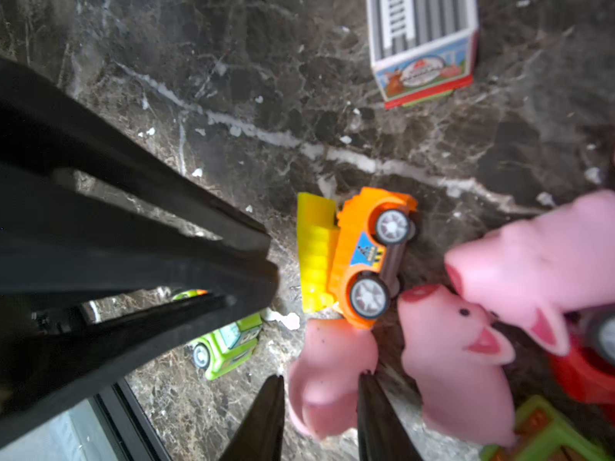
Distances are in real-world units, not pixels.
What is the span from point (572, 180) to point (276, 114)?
0.399ft

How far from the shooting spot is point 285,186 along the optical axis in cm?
13.3

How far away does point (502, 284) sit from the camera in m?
0.066

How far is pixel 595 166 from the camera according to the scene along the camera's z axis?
78mm

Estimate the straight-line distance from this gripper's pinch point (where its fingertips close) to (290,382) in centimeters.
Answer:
1.0

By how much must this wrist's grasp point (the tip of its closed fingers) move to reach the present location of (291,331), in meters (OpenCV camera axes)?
(-0.012, -0.005, 0.038)

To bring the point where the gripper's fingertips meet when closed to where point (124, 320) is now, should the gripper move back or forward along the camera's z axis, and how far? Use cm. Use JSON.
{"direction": "back", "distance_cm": 1.8}

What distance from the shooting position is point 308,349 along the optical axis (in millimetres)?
94

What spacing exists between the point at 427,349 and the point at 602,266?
4.5 cm

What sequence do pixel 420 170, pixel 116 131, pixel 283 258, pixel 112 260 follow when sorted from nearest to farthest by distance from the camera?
1. pixel 112 260
2. pixel 116 131
3. pixel 420 170
4. pixel 283 258

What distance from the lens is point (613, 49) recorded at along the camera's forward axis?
0.250 ft

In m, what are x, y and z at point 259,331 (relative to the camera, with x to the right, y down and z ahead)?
(-0.026, 0.051, 0.140)

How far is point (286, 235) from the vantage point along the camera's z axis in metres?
0.133

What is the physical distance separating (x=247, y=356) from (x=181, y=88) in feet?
0.514

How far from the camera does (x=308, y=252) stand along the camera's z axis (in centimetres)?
9.7

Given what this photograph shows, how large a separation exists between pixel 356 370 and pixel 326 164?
8.2 centimetres

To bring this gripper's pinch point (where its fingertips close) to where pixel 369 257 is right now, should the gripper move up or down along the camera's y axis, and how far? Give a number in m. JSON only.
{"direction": "up", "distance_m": 0.044}

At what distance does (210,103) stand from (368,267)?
5.22 inches

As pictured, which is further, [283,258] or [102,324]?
[283,258]

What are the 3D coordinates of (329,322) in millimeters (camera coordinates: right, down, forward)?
(8, 32, 96)

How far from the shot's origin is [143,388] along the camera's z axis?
192mm

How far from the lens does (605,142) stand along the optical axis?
7.7 centimetres

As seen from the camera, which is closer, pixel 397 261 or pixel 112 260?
pixel 112 260

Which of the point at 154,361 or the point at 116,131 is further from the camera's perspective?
the point at 154,361

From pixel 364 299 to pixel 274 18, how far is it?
13.6 cm

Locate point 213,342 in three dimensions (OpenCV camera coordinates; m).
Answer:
(-0.043, 0.048, 0.119)

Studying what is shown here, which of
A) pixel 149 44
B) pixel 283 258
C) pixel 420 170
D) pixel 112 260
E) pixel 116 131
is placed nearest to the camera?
pixel 112 260
